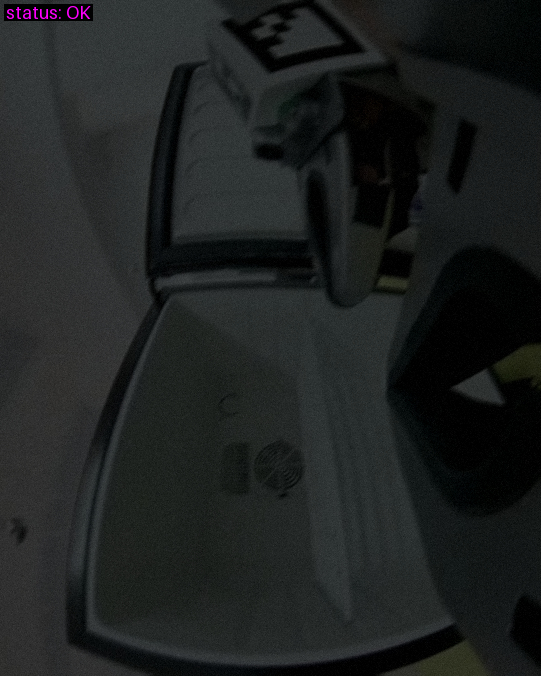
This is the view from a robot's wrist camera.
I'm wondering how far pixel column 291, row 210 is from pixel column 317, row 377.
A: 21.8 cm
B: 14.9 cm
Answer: A
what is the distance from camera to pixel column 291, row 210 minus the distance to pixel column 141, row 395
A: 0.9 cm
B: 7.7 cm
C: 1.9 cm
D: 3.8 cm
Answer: B
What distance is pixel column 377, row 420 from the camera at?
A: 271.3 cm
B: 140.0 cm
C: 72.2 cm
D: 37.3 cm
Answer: D
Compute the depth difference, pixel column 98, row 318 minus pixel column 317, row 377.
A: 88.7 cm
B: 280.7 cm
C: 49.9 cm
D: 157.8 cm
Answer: D
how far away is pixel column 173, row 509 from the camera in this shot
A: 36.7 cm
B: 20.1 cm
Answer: B
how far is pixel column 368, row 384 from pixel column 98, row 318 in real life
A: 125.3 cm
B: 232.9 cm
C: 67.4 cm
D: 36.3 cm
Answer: B
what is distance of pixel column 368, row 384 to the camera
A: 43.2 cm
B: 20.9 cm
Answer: A
